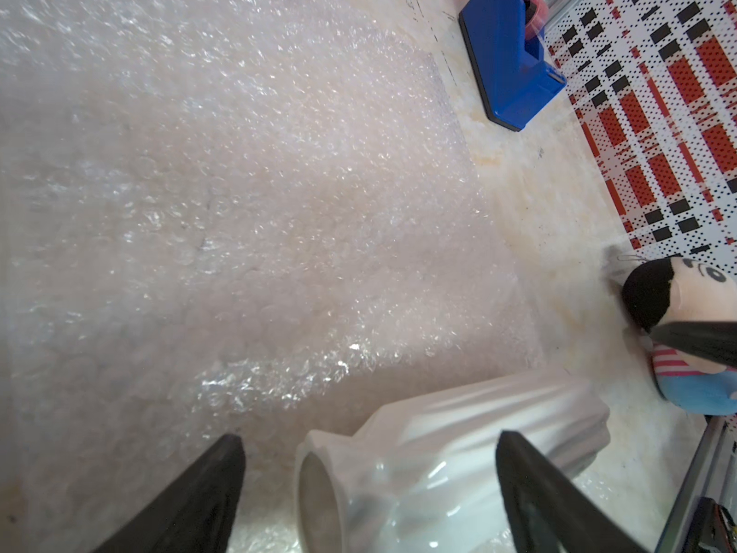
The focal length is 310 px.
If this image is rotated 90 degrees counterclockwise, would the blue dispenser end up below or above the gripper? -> above
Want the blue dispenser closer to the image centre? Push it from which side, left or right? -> right
